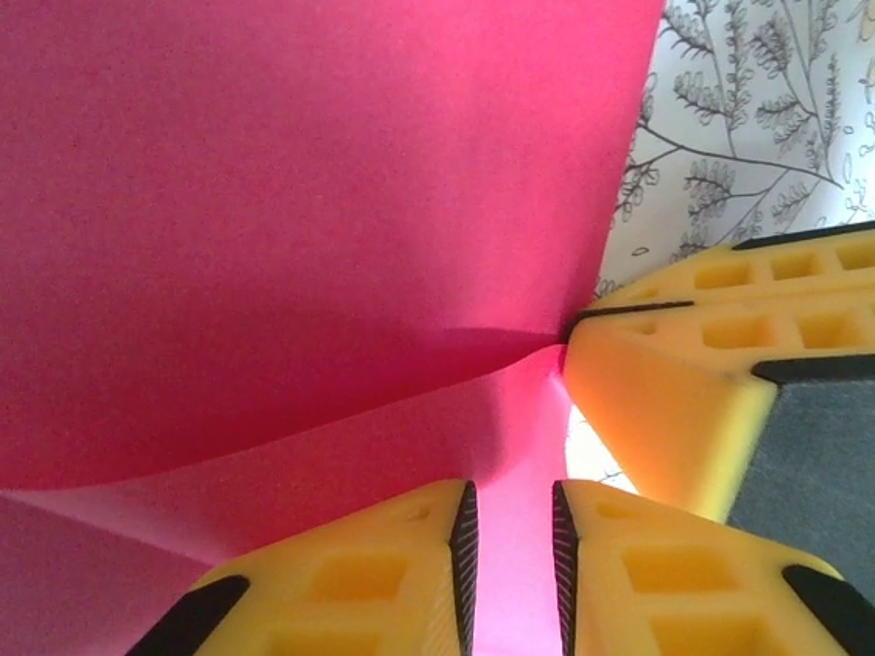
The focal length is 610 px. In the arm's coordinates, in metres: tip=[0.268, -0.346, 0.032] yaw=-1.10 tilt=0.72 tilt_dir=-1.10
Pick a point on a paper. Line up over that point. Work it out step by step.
Paper: at (312, 142)
Spot straight below the gripper: (468, 465)
Error right in the picture ≈ -0.017 m
Error up in the picture ≈ 0.057 m
Picture right, in the arm's axes = (cos(yaw), sin(yaw)) = (cos(-1.10), sin(-1.10)) = (0.454, -0.891)
Picture up, in the arm's axes = (-sin(yaw), cos(yaw)) = (0.891, 0.454)
Move = error right * picture right + error up * picture up = -0.017 * (0.454, -0.891) + 0.057 * (0.891, 0.454) = (0.043, 0.041) m
Target = tip + move = (0.268, -0.346) + (0.043, 0.041) = (0.311, -0.305) m
Length of the move = sqrt(0.043^2 + 0.041^2) = 0.059 m
Lined up before moving (within 0.02 m)? 0.059 >= 0.02, so no
